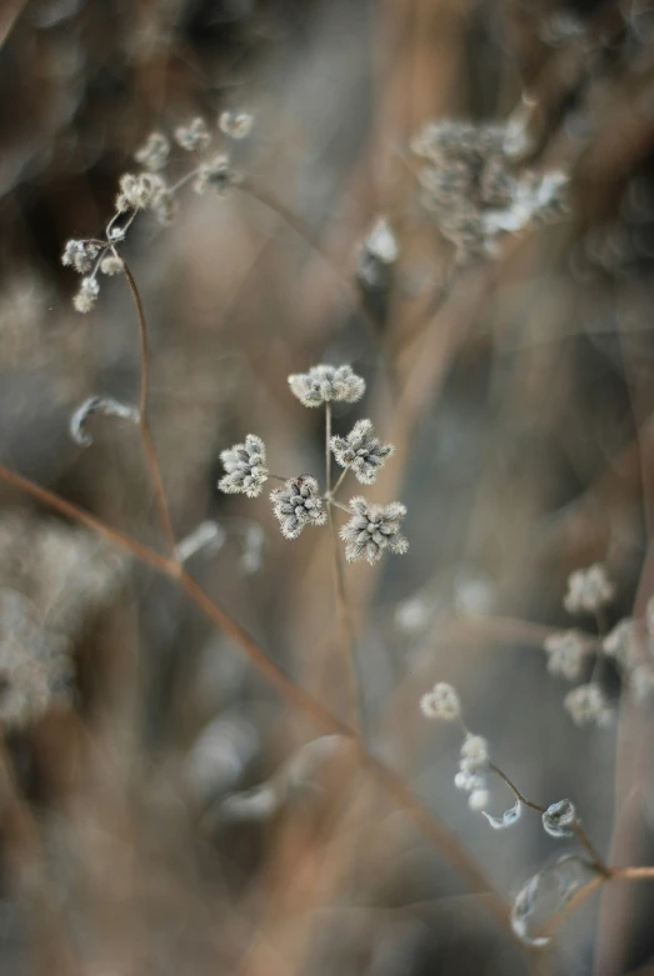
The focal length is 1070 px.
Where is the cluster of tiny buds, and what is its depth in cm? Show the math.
Position in the image: (154, 194)
Opposite edges: (74, 306), (236, 114)
Span in pixels = √((236 − 74)² + (306 − 114)²) = 251 px
Real span ≈ 3.2 cm
Distance from the camera = focal length × real span ÷ span in pixels = 1070 × 3.2 ÷ 251 = 13.6 cm
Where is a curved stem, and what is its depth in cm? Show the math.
Position in the image: (144, 411)
Opposite edges: (114, 249), (171, 551)
Span in pixels = √((171 − 114)² + (551 − 249)²) = 307 px
Real span ≈ 4.1 cm
Distance from the camera = focal length × real span ÷ span in pixels = 1070 × 4.1 ÷ 307 = 14.3 cm
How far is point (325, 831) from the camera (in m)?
0.205
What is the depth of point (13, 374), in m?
0.199
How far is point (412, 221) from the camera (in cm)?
20.8
